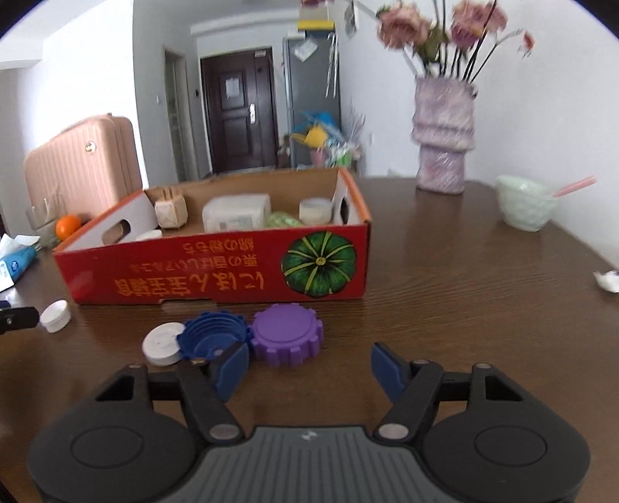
Which of the spot at pixel 251,50 and the spot at pixel 513,363 is at the front, depth-wise?
Answer: the spot at pixel 513,363
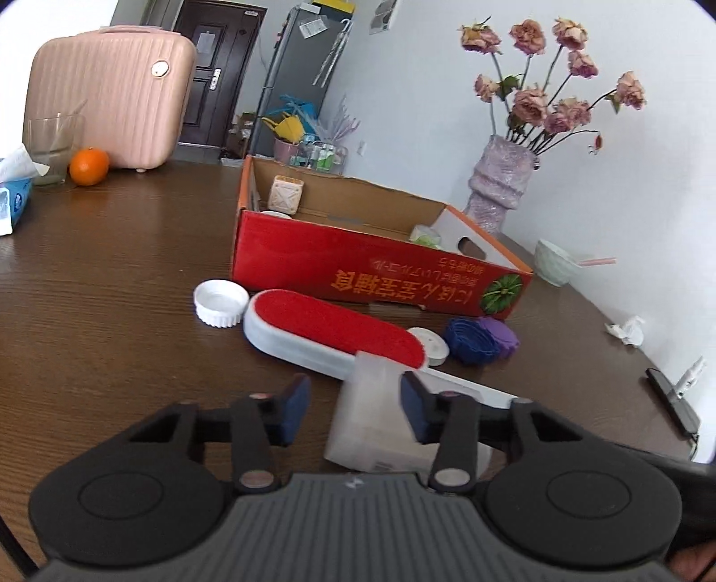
Which of the spot at pixel 259,537 and the spot at pixel 360,329 is at the front, depth-wise?
Answer: the spot at pixel 259,537
